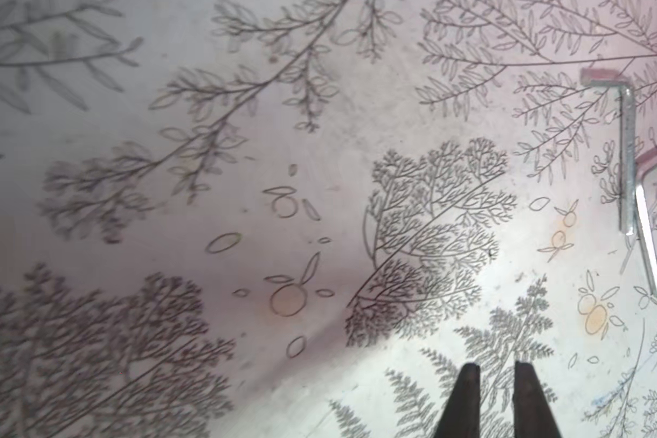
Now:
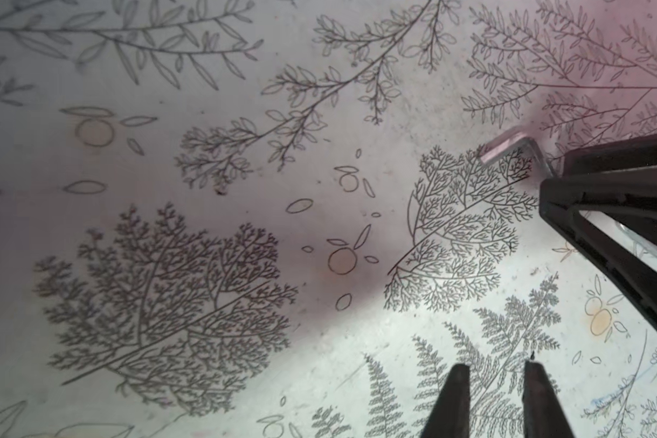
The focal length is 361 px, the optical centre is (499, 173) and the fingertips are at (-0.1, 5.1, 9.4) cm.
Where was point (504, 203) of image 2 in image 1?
[479, 206]
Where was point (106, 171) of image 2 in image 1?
out of view
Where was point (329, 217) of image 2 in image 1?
[263, 252]
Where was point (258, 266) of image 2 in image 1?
[178, 323]
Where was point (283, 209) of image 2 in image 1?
[202, 249]
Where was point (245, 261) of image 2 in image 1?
[159, 319]
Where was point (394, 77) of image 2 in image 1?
[328, 71]
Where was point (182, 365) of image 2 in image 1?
out of view
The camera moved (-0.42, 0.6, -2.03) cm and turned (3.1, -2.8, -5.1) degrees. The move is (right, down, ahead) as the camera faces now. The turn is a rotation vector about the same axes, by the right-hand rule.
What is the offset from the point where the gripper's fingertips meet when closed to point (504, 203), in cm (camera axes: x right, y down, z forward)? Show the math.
Match in image 1: (479, 206)
Lens distortion: small
Corrected for the turn = (479, 206) rotated by (-3.1, 2.8, 5.1) degrees = (493, 225)
Disparity in y = 225 - 203 = 22 px
Pixels from centre = 225 - 173 = 52 px
Depth = (focal length * move down - pixels from centre * move ahead) / disparity = (361 * 0.6 - 52 * (-2.03)) / 22 = (216.6 - (-105.56)) / 22 = 322.16 / 22 = 14.6 cm
Right of the camera = (x - centre x) * depth / focal length = (504 - 499) * 14.6 / 361 = 0.2 cm
Down from the camera = (y - centre y) * depth / focal length = (203 - 173) * 14.6 / 361 = 1.2 cm
From the fingertips = (right, down, depth) - fingertips = (0.2, 1.2, 14.6) - (-0.1, 5.1, 9.4) = (0.3, -3.9, 5.2) cm
If I closed now, would that point be between the fingertips? no
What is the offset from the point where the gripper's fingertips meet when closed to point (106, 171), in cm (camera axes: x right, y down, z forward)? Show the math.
Match in image 1: out of view, so can't triangulate
Depth by eye ≈ 9.9 cm
Right of the camera = (x - centre x) * depth / focal length = (106 - 499) * 9.9 / 361 = -10.8 cm
Down from the camera = (y - centre y) * depth / focal length = (171 - 173) * 9.9 / 361 = -0.1 cm
From the fingertips = (right, down, depth) - fingertips = (-10.8, -0.1, 9.9) - (-0.1, 5.1, 9.4) = (-10.7, -5.2, 0.5) cm
If I closed now, would that point be between the fingertips? no
